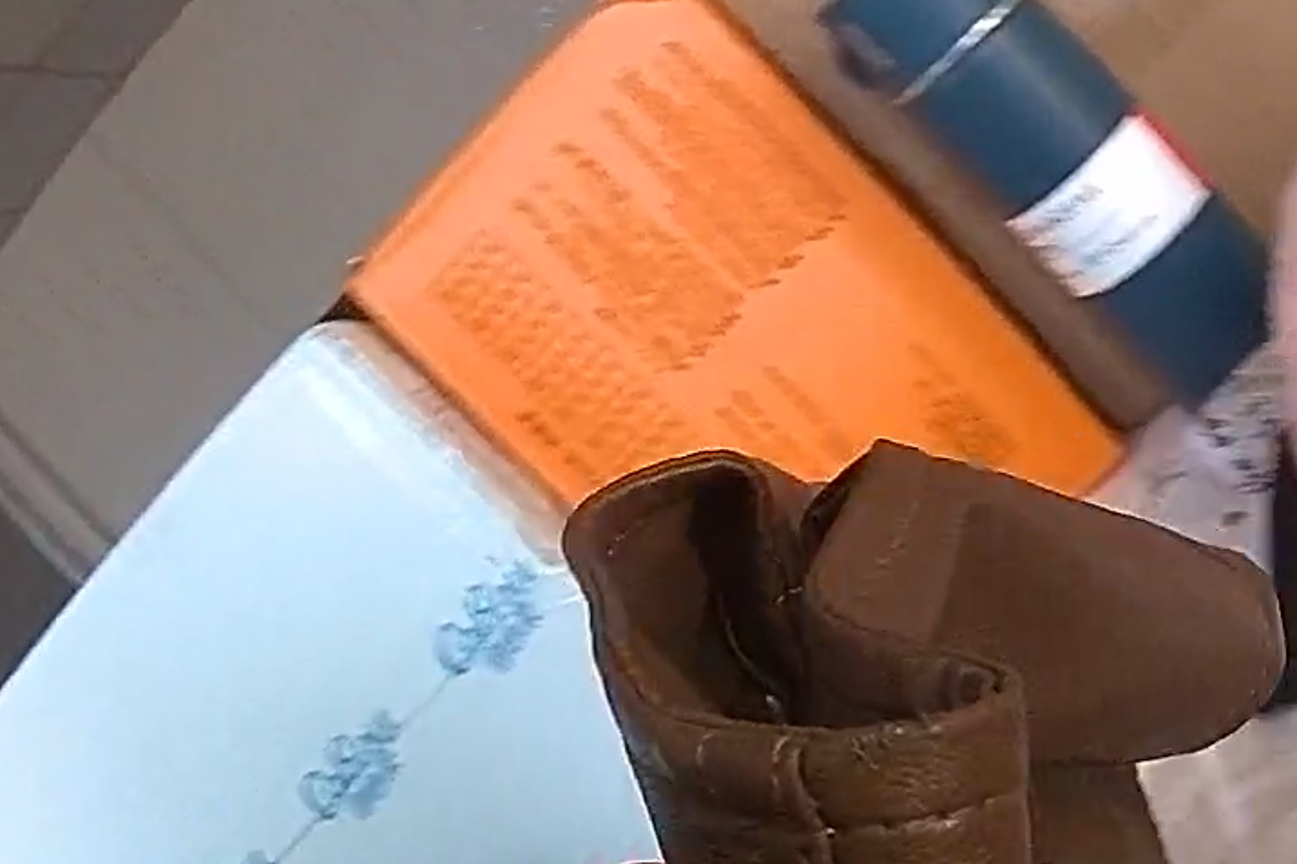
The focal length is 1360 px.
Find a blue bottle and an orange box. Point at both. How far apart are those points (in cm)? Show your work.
Blue bottle: at (922, 15), depth ≈ 43.3 cm
Orange box: at (651, 261), depth ≈ 54.6 cm
Gap in the image plane ≈ 12.2 cm
Depth gap = 54.6 − 43.3 = 11.3 cm
Distance = √(gap in the image plane² + depth gap²) = √(12.2² + 11.3²) = 16.6 cm
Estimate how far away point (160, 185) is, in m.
3.88
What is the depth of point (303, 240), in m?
3.94
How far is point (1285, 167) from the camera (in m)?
0.51
